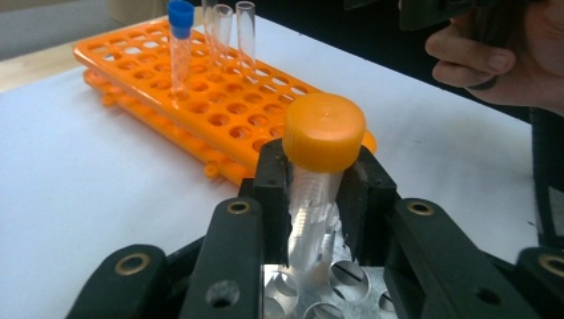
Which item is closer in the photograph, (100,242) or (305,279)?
(305,279)

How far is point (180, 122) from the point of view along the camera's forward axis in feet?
0.76

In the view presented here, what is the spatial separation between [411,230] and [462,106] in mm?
414

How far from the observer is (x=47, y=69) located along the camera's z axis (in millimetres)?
354

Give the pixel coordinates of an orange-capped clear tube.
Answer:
[323,132]

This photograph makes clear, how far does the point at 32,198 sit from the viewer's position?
21.1 cm

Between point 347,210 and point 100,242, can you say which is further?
point 100,242

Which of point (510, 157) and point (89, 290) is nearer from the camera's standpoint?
point (89, 290)

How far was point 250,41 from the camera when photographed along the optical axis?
260mm

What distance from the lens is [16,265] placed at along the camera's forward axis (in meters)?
0.18

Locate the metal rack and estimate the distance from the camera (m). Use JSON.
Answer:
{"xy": [319, 285], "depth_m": 0.123}

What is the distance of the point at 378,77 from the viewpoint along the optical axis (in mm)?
428

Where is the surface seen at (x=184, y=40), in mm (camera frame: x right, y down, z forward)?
(-66, -80, 194)

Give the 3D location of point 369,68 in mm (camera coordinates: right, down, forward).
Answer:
(134, -141, 445)

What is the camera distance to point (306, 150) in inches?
3.12

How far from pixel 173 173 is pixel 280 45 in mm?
296

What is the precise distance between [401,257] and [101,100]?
29.9 cm

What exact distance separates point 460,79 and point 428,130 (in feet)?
0.40

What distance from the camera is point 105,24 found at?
1.85m
